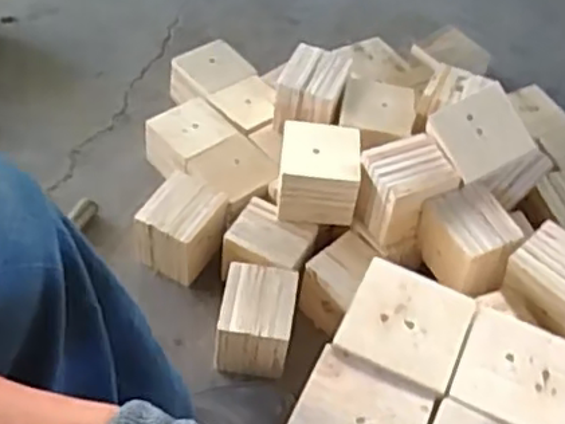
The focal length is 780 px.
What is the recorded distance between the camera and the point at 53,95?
113.3 cm

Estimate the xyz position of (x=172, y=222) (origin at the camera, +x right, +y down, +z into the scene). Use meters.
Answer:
(-0.127, 0.011, 0.914)

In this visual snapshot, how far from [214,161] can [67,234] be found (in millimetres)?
555

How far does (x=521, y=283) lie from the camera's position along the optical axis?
32.98 inches

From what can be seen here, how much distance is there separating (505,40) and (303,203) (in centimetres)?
56.5

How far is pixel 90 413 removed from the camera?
344 mm

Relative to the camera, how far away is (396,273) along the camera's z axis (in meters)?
0.621

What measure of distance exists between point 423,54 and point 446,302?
70.0 cm

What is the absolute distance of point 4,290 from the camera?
403 millimetres

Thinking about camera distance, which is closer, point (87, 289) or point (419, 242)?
point (87, 289)

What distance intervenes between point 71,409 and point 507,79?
108.9 centimetres

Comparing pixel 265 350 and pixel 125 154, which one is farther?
pixel 125 154

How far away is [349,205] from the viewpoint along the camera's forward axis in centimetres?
91.1

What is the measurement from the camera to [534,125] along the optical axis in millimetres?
1140

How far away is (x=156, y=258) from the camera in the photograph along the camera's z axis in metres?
0.944

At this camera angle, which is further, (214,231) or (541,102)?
(541,102)

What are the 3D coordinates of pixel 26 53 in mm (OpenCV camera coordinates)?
(-396, -247, 1213)

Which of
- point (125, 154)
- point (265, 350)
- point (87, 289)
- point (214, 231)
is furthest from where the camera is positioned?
point (125, 154)

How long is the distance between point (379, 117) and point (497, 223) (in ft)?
0.692

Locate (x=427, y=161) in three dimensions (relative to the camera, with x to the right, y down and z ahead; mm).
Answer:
(170, -59, 901)

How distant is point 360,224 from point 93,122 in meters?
0.425

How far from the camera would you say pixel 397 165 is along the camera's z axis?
90.6 cm

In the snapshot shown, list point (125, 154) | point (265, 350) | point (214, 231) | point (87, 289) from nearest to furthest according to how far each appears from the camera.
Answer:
point (87, 289) → point (265, 350) → point (214, 231) → point (125, 154)
